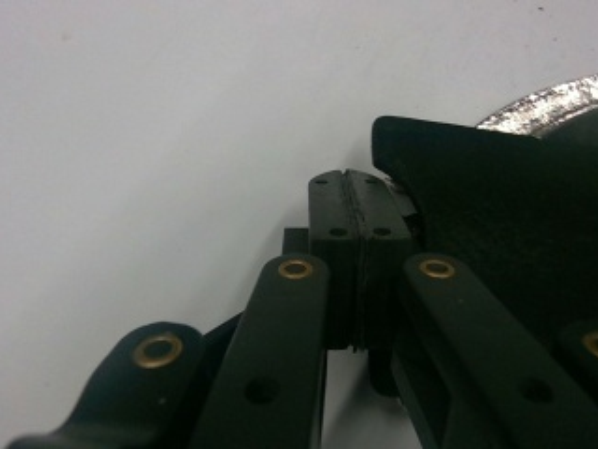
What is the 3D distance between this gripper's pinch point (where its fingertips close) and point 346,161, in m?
0.020

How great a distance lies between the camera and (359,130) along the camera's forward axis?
127 mm

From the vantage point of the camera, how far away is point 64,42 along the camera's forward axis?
154 mm

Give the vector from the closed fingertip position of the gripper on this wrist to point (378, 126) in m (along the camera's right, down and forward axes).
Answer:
(0.012, -0.022, 0.002)

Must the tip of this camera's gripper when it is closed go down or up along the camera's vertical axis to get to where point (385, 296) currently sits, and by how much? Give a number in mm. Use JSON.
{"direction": "down", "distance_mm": 19}

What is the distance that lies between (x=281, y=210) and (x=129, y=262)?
1.75 inches

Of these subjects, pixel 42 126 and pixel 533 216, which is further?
pixel 42 126

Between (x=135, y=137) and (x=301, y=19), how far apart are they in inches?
2.88

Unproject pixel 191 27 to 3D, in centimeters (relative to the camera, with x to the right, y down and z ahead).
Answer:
(-4.0, -7.3, 15.2)

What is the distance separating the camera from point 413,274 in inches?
2.86

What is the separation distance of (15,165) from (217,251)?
0.244 ft

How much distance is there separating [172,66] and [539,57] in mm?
126

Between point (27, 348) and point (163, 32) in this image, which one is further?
point (163, 32)

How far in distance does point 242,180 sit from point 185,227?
21mm

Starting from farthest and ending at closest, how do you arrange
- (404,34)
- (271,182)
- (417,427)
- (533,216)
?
(404,34) → (271,182) → (533,216) → (417,427)

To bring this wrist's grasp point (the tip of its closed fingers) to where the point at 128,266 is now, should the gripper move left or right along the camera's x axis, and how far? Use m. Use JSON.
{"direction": "left", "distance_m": 0.057}

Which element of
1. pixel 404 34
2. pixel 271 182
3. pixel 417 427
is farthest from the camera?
pixel 404 34

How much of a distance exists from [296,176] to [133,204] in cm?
4.9

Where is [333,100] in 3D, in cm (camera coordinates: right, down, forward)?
(1.1, -4.1, 13.2)

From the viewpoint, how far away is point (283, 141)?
0.127m

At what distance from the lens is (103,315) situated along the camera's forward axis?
109mm

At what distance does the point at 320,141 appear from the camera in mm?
126

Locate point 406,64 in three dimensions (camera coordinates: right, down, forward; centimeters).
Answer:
(3.7, -5.4, 13.6)

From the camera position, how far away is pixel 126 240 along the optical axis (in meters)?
0.118

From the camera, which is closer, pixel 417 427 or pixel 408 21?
pixel 417 427

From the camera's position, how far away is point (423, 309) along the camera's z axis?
0.213 feet

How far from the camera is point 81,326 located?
0.109 metres
